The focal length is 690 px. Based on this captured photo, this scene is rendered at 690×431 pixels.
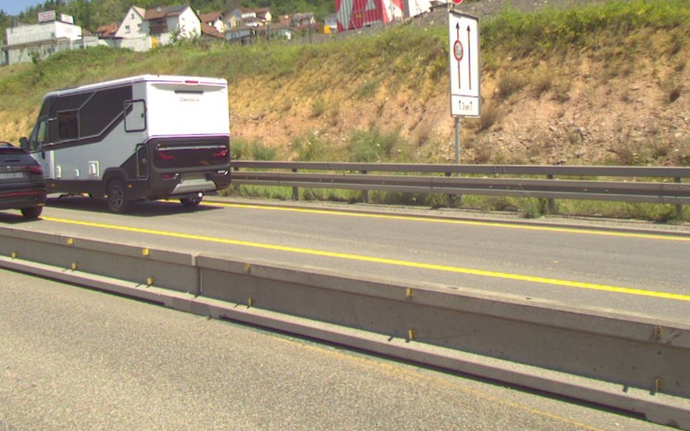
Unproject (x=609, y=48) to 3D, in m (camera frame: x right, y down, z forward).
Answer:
(7.07, -4.34, 18.46)

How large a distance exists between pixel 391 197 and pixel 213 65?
20.4 meters

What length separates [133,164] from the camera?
532 inches

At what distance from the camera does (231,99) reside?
13.9 m

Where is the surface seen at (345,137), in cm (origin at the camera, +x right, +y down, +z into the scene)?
(0, -229, 2096)

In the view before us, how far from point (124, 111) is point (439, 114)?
31.7ft

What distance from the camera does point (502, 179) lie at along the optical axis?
47.8ft

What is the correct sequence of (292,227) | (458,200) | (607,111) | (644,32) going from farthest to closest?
(644,32) > (607,111) > (458,200) > (292,227)

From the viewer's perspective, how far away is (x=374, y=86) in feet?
74.7

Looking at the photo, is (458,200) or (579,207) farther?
(458,200)

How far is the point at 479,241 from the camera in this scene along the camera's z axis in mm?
9827

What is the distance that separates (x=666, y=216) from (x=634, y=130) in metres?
5.45

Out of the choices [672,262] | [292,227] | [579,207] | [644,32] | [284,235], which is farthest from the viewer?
[644,32]

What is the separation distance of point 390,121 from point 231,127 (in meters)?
7.90

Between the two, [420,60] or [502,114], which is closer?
[502,114]

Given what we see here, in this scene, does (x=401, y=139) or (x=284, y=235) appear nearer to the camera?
(x=284, y=235)

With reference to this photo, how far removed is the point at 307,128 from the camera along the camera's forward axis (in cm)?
2279

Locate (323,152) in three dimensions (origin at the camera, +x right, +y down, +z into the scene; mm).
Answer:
(-648, -1844, 20704)

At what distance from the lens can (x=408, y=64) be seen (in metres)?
22.8

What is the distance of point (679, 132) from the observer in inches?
599

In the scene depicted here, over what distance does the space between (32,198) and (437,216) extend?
23.1 feet

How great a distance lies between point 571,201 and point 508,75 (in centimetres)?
787

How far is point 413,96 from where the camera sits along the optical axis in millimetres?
21445
